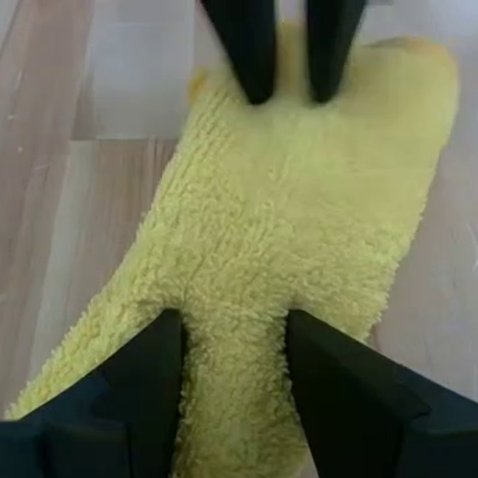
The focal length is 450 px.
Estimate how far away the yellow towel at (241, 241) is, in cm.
11.0
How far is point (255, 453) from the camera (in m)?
0.096
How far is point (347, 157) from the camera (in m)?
0.120
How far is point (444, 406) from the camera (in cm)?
6.1
